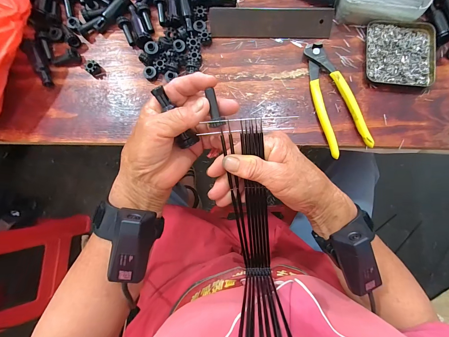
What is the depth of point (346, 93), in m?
0.316
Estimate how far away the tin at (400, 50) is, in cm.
33.4
